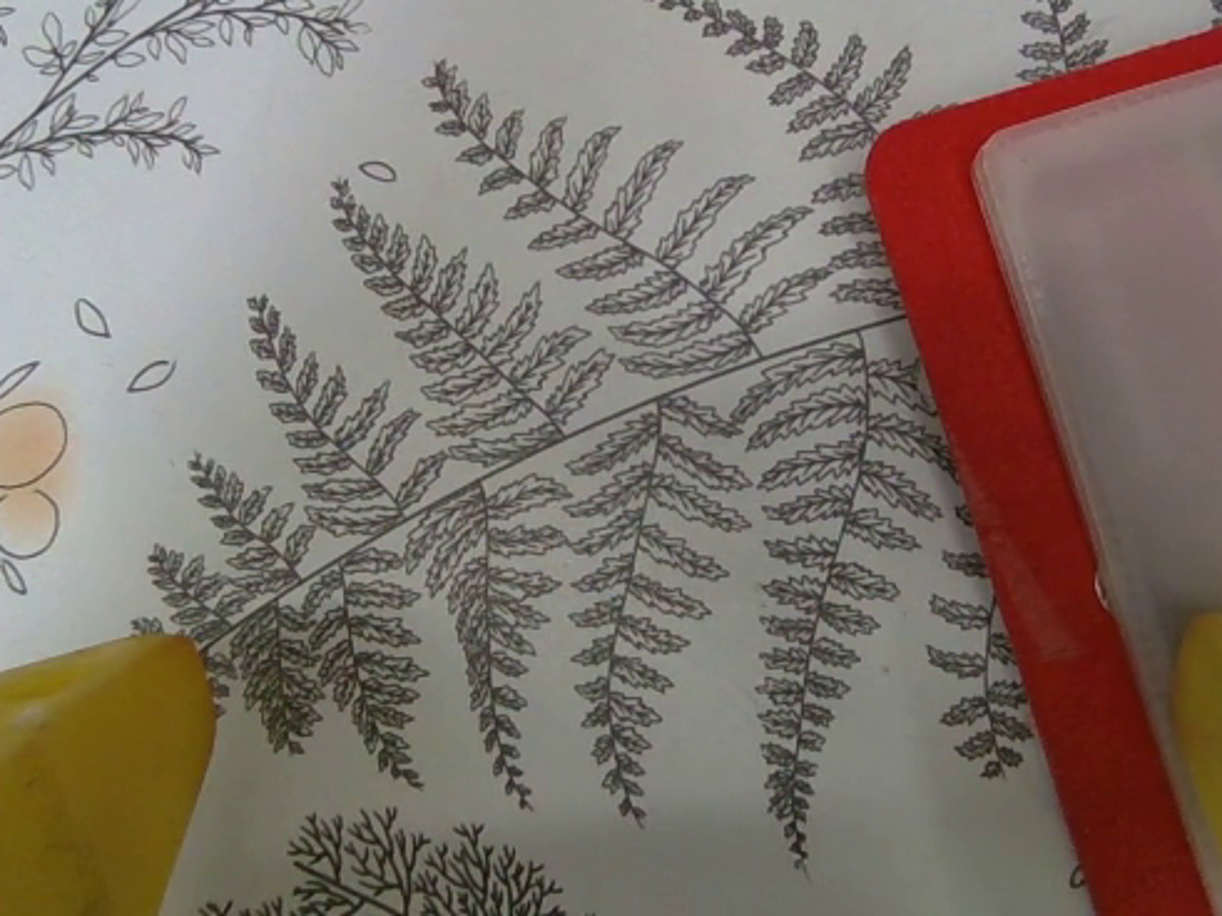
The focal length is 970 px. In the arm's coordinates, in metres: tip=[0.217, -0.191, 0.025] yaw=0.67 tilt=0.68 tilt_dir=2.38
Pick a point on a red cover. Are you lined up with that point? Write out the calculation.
Red cover: at (1113, 785)
Going straight down, the gripper lands at: (702, 658)
Gap right in the image ≈ 0.042 m
Gap up in the image ≈ -0.012 m
Image right, in the arm's axes = (cos(yaw), sin(yaw)) = (cos(0.67), sin(0.67)) = (0.784, 0.621)
Image up, in the arm's axes = (-sin(yaw), cos(yaw)) = (-0.621, 0.784)
Move = gap right × image right + gap up × image up = 0.042 × (0.784, 0.621) + (-0.012) × (-0.621, 0.784) = (0.040, 0.017) m
Target = tip + move = (0.217, -0.191) + (0.040, 0.017) = (0.257, -0.174) m
Length of the move = √(0.040² + 0.017²) = 0.043 m
Lined up (within 0.02 m)? 0.043 ≥ 0.02, so no
